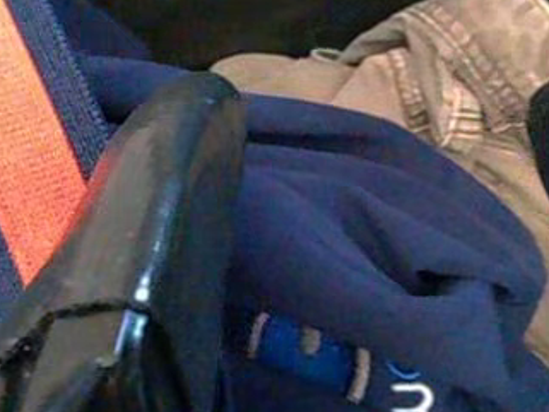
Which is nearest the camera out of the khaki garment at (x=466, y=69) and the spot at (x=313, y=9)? The khaki garment at (x=466, y=69)
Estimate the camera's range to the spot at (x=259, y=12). Approx. 0.294 m
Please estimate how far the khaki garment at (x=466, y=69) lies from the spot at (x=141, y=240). Approx. 0.212 m
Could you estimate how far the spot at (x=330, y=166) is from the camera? Approx. 0.156 m
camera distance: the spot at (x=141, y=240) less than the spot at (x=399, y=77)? Yes
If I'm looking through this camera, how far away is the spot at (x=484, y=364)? Approx. 0.142 m
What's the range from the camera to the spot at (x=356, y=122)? Approx. 0.179 m
